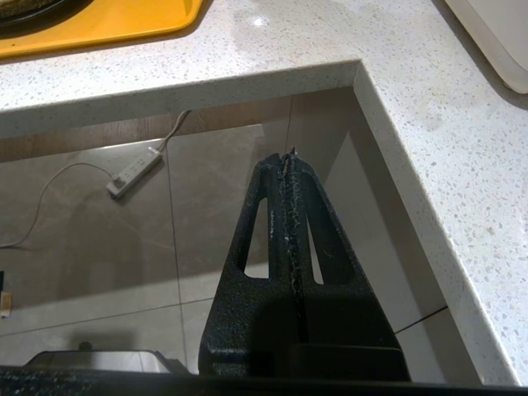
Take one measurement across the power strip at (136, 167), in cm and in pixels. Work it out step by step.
Real size ~ 21.1 cm
Edge pixels: (110, 193), (156, 149)
Size in pixels = sqrt((156 - 110)**2 + (193 - 149)**2) = 64 px
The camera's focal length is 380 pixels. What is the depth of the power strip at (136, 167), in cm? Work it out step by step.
Depth = focal length * real size / size in pixels = 380 * 21.1 / 64 = 125.3 cm
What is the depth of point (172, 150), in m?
1.32
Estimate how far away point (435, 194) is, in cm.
29.2
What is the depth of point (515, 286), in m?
0.26
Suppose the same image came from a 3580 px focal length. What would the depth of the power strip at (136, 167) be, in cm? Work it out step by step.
Depth = focal length * real size / size in pixels = 3580 * 21.1 / 64 = 1180.3 cm
